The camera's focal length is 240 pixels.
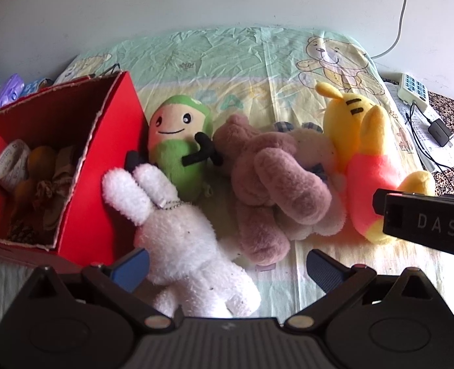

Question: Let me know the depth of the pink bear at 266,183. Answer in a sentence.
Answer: Measured from the camera, the pink bear at 266,183 is 0.201 m away.

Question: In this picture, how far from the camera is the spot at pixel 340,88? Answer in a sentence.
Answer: The spot at pixel 340,88 has a depth from the camera of 0.381 m.

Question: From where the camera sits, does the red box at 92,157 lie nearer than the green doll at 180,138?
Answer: Yes

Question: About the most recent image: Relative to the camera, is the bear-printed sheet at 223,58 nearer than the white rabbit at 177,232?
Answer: No

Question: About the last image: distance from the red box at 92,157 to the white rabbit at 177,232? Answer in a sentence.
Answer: A string stretched from the red box at 92,157 to the white rabbit at 177,232 would measure 0.091 m.

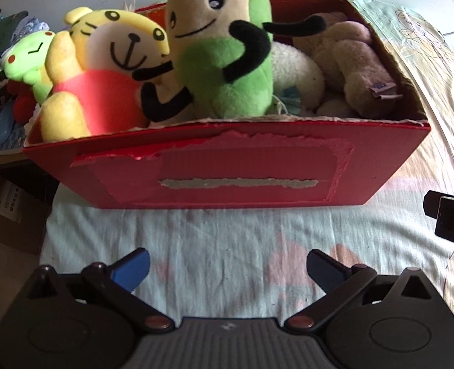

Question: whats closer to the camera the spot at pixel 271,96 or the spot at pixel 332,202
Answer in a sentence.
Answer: Of the spot at pixel 271,96 and the spot at pixel 332,202, the lower depth value goes to the spot at pixel 271,96.

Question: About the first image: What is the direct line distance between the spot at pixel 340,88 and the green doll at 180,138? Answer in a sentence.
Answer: The green doll at 180,138 lies at a distance from the spot at pixel 340,88 of about 0.310 m.

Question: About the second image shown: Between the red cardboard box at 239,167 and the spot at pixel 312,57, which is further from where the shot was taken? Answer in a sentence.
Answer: From the camera's viewpoint, the farther of the spot at pixel 312,57 and the red cardboard box at 239,167 is the spot at pixel 312,57.

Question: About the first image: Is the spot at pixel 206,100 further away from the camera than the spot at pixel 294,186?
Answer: Yes

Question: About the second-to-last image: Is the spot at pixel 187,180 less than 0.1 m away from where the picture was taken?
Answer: No

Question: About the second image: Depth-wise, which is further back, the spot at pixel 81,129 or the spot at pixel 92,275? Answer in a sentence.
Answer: As for the spot at pixel 81,129 and the spot at pixel 92,275, the farther away is the spot at pixel 81,129.

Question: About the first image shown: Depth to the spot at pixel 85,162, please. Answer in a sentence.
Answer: The spot at pixel 85,162 lies at roughly 0.163 m from the camera.

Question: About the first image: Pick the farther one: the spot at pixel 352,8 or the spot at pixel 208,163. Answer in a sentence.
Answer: Checking the spot at pixel 352,8 against the spot at pixel 208,163, the farther from the camera turns out to be the spot at pixel 352,8.

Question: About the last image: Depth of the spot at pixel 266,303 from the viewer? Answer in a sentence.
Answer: The distance from the camera to the spot at pixel 266,303 is 0.197 m.

